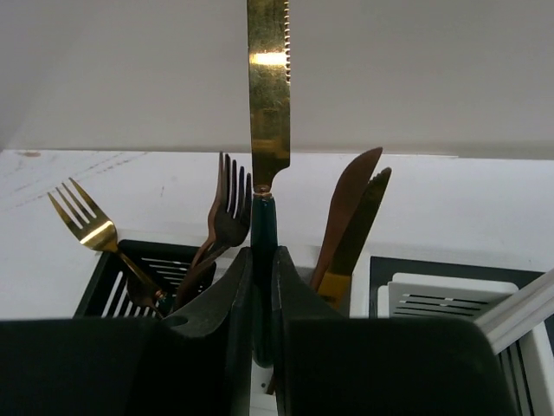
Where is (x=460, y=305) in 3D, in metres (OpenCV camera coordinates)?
(0.113, 0.059, 0.210)

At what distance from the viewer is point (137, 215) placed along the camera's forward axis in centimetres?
41.9

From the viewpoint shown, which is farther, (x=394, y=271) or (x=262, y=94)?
(x=394, y=271)

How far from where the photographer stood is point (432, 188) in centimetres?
38.5

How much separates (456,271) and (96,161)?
0.47m

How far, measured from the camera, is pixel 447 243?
1.139ft

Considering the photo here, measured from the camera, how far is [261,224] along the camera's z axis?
0.14 meters

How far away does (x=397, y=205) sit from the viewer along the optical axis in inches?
14.92

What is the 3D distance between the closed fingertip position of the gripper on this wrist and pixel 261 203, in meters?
0.03

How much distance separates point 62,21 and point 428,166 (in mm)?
416

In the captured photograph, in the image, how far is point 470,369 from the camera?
0.03m

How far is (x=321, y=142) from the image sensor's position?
427 mm

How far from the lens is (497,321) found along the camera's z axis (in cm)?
18.6

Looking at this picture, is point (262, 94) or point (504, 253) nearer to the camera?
point (262, 94)

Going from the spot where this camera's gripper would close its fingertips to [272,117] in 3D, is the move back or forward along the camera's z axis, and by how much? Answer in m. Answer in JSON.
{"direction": "back", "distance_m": 0.021}

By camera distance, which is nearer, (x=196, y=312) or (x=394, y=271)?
(x=196, y=312)

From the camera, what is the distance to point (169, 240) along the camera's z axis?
0.24 m

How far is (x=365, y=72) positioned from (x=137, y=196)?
30.9 centimetres

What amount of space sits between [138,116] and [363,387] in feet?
1.50

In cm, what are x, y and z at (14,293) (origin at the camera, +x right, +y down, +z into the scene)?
(-29.7, 9.3, 38.0)

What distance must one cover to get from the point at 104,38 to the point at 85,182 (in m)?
0.20

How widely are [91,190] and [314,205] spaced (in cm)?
29.7

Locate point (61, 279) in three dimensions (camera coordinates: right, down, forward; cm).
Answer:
(-24.6, 7.8, 38.2)

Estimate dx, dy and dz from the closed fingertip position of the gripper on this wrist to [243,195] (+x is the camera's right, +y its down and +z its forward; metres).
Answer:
(-0.015, -0.028, 0.050)

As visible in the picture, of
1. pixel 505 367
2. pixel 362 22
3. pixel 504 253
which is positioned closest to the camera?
pixel 505 367

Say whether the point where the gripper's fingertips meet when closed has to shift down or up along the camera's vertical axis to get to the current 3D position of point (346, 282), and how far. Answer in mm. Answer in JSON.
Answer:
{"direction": "down", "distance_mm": 24}

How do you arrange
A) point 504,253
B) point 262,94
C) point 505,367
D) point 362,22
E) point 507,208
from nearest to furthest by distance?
point 262,94 → point 505,367 → point 362,22 → point 504,253 → point 507,208
